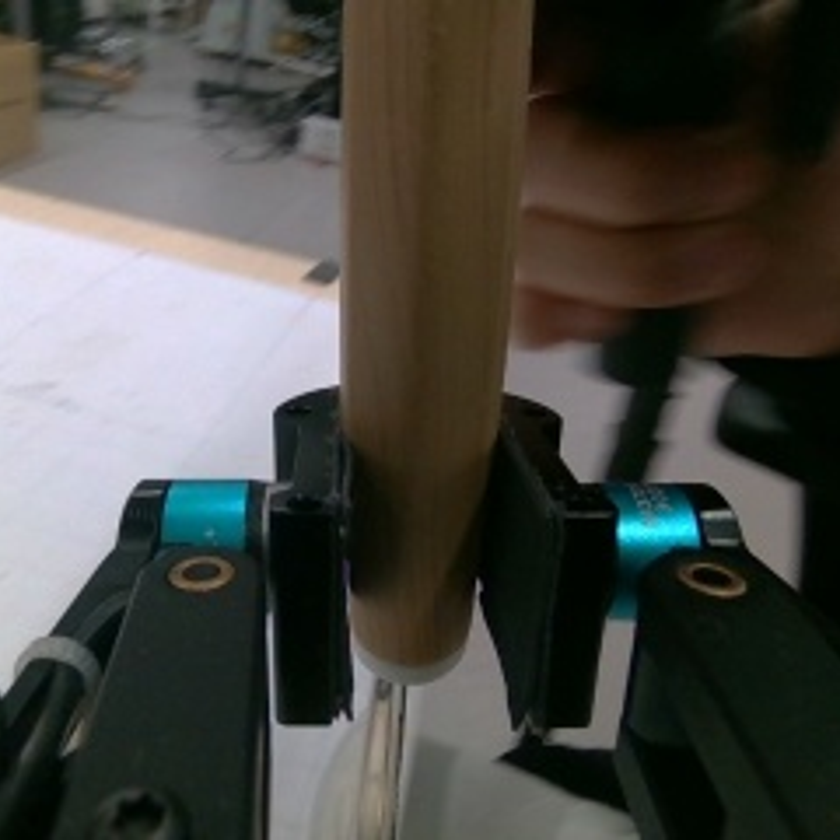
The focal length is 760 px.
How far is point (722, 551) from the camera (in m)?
0.075
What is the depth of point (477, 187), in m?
0.076
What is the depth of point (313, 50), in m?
3.733
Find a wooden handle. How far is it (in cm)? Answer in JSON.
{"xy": [435, 50], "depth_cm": 7.0}
